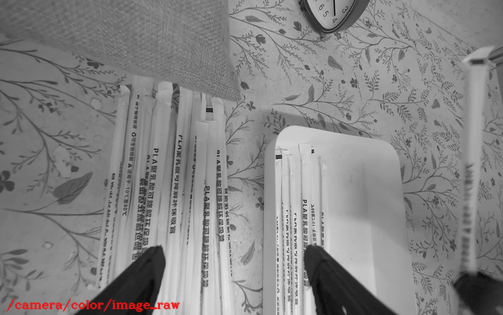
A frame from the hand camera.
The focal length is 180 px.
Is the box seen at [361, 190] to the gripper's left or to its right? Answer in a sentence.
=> Pretty sure it's right.
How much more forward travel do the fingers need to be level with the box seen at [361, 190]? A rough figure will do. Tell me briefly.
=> Roughly 14 centimeters.
